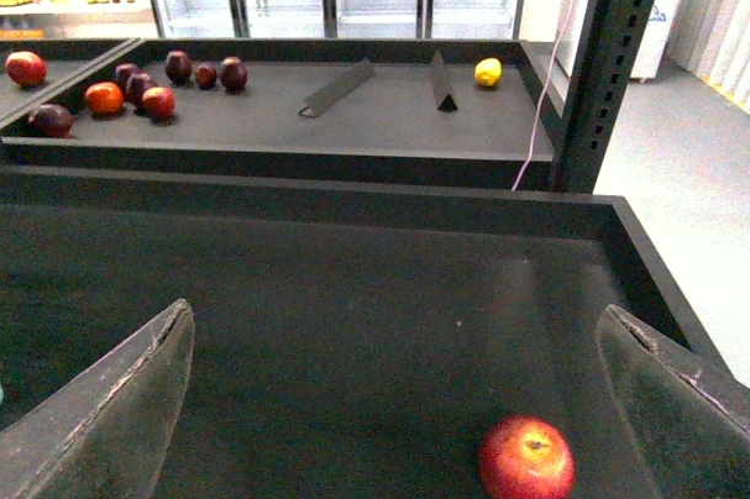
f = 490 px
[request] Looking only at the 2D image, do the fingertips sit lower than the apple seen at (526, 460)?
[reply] No.
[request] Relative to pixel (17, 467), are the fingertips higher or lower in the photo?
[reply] The fingertips are higher in the photo.
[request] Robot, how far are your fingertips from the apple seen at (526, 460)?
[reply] 39.4 cm from the fingertips.
